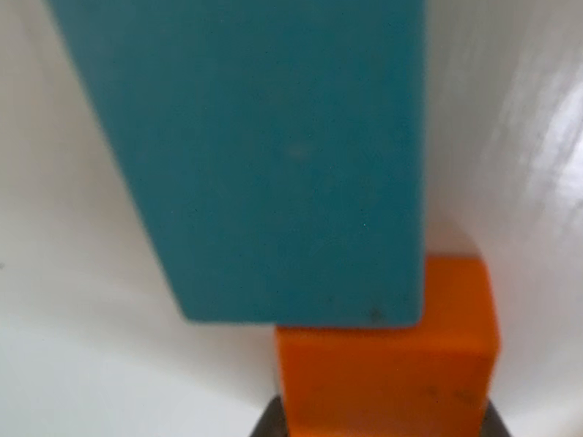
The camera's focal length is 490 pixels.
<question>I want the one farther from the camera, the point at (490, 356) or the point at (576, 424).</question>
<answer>The point at (576, 424)</answer>
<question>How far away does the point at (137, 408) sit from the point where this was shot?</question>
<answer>11.4 cm</answer>
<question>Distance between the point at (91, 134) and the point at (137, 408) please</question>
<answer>6.6 cm</answer>
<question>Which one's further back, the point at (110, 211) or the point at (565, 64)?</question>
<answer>The point at (110, 211)</answer>
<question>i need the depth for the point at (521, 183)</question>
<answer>5.9 cm</answer>
